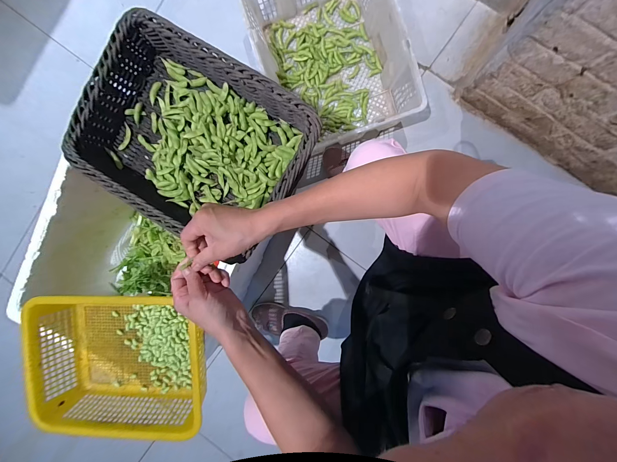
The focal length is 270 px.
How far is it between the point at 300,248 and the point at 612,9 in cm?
76.0

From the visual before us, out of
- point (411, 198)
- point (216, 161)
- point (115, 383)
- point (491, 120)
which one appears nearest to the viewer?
point (411, 198)

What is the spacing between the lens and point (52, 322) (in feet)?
1.69

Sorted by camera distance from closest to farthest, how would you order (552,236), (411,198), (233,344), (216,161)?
1. (552,236)
2. (411,198)
3. (233,344)
4. (216,161)

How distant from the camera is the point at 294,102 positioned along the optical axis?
0.43 meters

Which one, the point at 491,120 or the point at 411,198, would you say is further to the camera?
the point at 491,120

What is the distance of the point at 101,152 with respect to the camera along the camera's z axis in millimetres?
513

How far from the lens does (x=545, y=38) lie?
0.49 meters

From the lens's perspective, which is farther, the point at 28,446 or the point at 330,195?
the point at 28,446

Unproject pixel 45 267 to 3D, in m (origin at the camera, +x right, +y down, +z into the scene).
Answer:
(-0.558, 0.078, 0.565)

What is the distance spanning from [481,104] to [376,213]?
652 mm

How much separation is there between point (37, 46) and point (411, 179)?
4.241 feet

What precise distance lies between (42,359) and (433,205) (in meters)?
0.71

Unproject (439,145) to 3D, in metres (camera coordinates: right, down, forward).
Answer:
(0.389, -0.254, 0.793)

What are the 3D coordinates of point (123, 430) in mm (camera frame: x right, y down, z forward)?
(-340, 367, 490)

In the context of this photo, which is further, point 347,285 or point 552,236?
point 347,285

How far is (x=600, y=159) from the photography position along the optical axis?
25.68 inches

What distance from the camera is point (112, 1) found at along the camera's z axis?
2.872ft

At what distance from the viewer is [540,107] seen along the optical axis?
635 mm

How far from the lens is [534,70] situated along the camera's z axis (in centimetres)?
56.1

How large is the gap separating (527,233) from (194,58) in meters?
0.56

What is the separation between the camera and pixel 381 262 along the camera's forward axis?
1.937 feet

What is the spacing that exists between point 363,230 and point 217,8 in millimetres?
831
